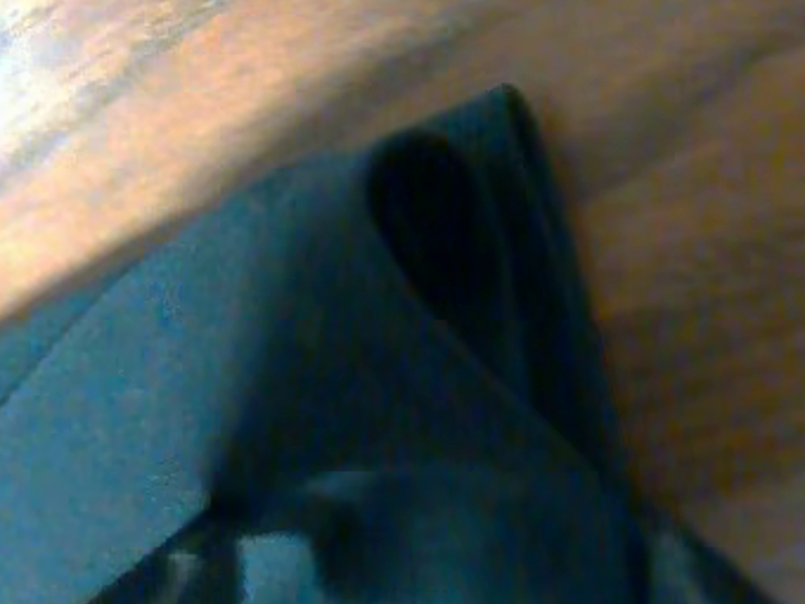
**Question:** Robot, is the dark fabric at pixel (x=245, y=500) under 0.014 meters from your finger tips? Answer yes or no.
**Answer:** No

